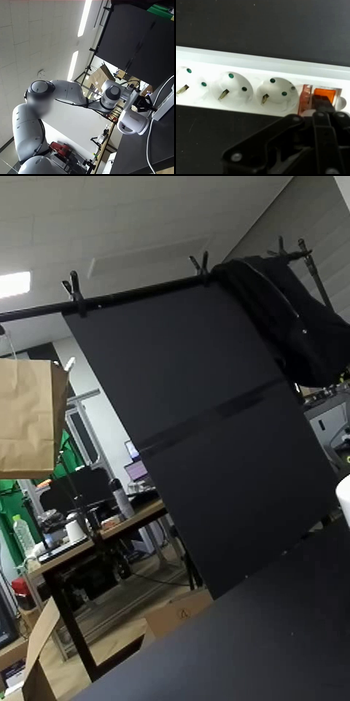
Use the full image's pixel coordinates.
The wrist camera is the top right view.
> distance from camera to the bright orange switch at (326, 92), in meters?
0.163
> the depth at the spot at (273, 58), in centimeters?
19.1
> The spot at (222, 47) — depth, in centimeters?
20.2
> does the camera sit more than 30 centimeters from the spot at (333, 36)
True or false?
false
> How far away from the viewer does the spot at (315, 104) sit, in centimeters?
14.7
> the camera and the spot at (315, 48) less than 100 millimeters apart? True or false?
false
